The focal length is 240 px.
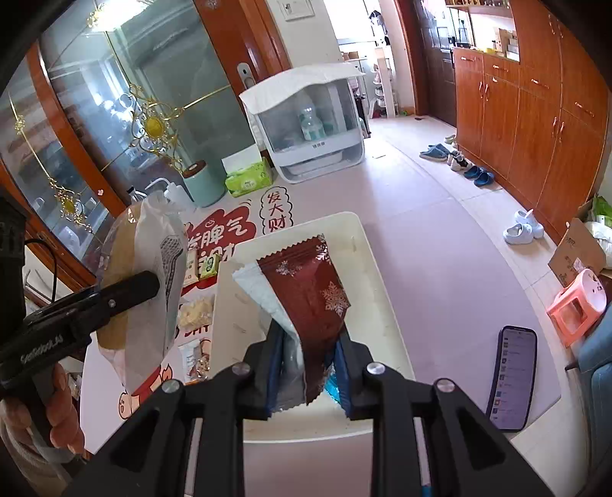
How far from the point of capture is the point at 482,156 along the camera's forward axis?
4.525 ft

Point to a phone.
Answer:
(513, 379)

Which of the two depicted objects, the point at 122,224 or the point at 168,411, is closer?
the point at 168,411

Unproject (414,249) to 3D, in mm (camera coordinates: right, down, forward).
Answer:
(193, -24, 389)

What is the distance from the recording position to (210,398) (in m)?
0.06

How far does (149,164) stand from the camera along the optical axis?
0.64m

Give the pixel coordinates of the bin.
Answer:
(364, 246)

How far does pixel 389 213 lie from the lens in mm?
460

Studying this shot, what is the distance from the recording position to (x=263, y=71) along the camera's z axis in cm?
50.1

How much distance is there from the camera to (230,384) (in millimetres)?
67

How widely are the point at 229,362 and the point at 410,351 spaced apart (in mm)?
258

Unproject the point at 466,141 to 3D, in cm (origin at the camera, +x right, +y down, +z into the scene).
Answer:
(139.9, -106.8, 148.5)

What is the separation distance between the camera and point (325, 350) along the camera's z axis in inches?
3.93

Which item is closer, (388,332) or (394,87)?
(388,332)

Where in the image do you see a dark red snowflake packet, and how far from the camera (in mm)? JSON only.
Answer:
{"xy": [310, 291], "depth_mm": 104}

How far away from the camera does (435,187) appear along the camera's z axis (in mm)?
471

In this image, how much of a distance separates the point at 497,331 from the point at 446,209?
10.77 inches

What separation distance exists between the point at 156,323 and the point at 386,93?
3.28m

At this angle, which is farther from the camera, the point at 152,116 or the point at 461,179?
the point at 461,179

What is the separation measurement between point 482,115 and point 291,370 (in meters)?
2.09
